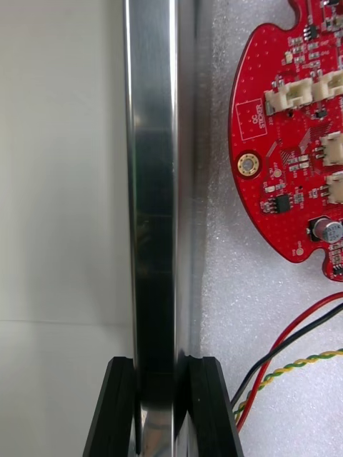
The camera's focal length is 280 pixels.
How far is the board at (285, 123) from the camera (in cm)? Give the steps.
Physical size ≈ 5.9 cm
Endpoints: (285, 29), (285, 258)
Size in the image = 258 - 29 = 229 px
Depth = focal length * physical size / size in the image = 280 * 5.9 / 229 = 7.2 cm
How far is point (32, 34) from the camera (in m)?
0.08
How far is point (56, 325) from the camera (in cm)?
11.0
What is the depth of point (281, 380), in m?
0.11
